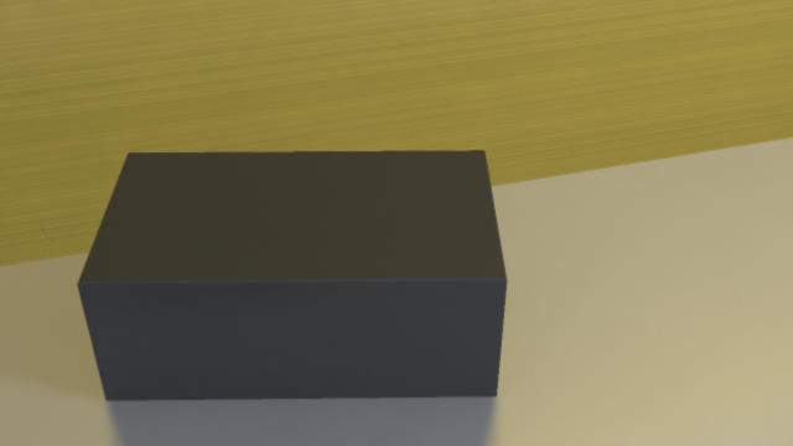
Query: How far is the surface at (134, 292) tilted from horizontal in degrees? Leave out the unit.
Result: 90
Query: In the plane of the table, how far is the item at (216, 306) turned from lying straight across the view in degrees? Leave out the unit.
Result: 1
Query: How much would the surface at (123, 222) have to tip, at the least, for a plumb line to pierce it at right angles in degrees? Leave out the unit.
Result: 0
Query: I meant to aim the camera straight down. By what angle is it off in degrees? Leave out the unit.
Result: 54
